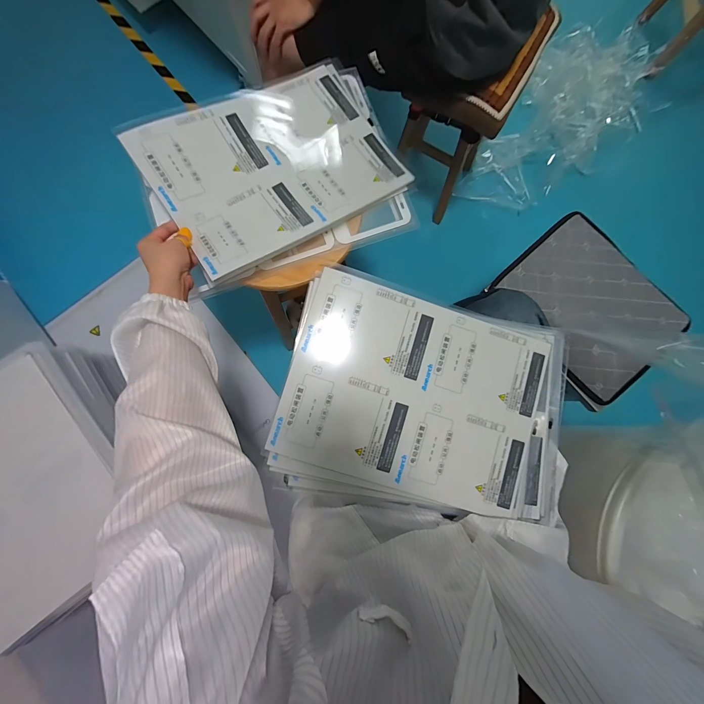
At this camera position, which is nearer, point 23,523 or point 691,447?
point 691,447

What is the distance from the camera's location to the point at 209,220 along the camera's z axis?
483 millimetres

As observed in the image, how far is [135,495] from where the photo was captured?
26.6 centimetres

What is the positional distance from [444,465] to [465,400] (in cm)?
9.8

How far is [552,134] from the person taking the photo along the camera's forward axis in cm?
115.7

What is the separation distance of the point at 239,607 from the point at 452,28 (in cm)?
84.7

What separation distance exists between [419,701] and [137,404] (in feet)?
1.100

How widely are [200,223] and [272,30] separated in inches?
20.00

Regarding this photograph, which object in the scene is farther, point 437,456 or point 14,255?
point 14,255

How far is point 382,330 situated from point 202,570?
336 millimetres

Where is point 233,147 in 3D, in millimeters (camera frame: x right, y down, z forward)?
(-194, -335, 503)

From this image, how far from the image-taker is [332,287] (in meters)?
0.449

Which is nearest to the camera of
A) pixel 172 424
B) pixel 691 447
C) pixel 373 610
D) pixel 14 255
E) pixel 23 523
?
pixel 373 610

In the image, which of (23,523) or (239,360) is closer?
(23,523)

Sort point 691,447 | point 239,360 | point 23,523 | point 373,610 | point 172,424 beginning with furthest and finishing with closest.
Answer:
point 239,360 > point 23,523 > point 691,447 > point 172,424 > point 373,610

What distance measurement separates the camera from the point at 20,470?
0.599 m

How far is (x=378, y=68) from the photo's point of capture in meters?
0.642

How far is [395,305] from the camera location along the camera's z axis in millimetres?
458

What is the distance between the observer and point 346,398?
0.439 meters

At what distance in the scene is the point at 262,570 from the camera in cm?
23.9

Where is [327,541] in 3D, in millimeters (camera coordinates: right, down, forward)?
(-33, 257, 416)

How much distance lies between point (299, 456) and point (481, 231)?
120.1 centimetres

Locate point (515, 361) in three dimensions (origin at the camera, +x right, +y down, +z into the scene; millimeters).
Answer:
(250, 15, 469)
